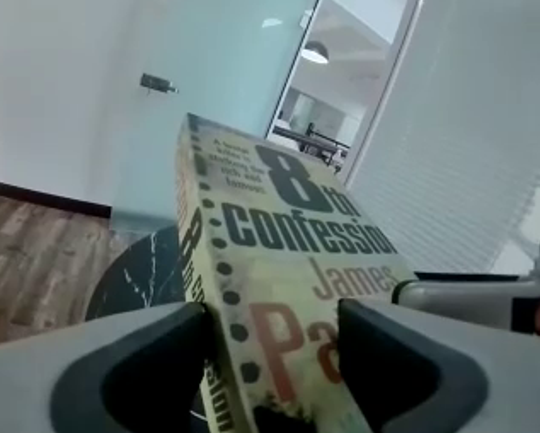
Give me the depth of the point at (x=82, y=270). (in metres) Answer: 1.22m
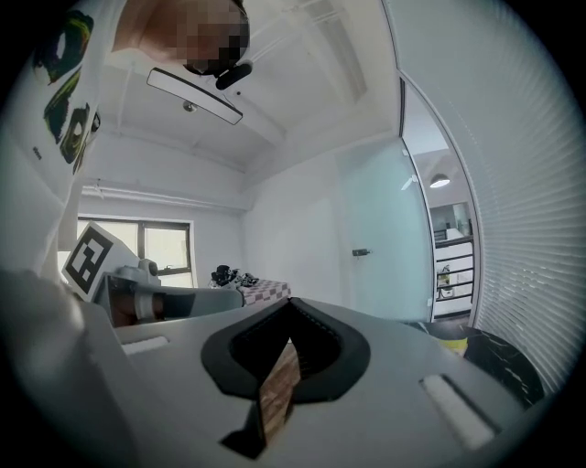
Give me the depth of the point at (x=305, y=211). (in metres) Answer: 2.02m
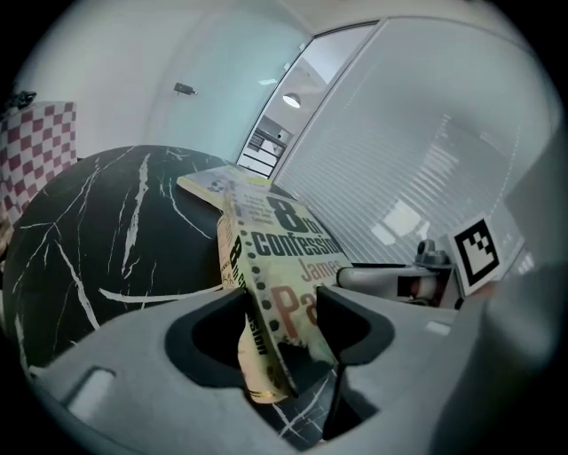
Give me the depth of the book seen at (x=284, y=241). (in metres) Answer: 0.13m
